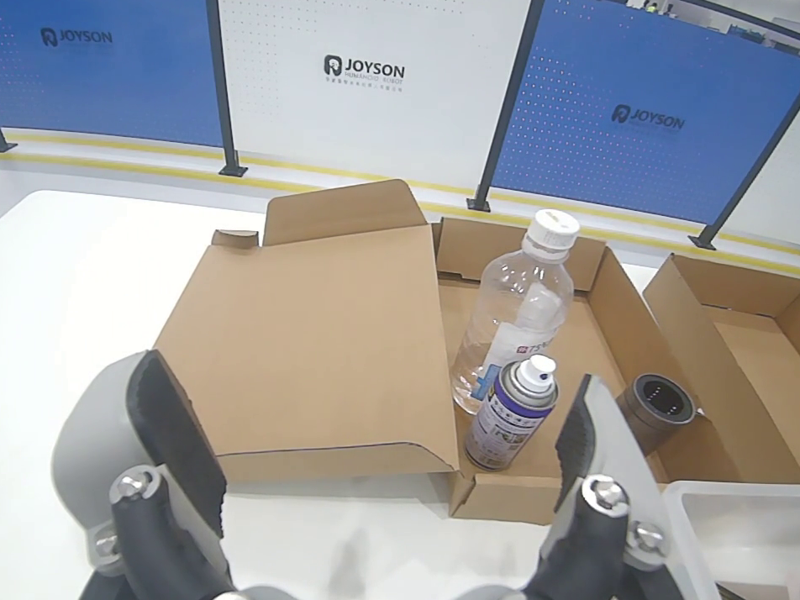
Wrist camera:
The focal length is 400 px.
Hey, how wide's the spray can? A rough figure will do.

Roughly 4 centimetres.

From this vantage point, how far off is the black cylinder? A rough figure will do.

Roughly 32 centimetres.

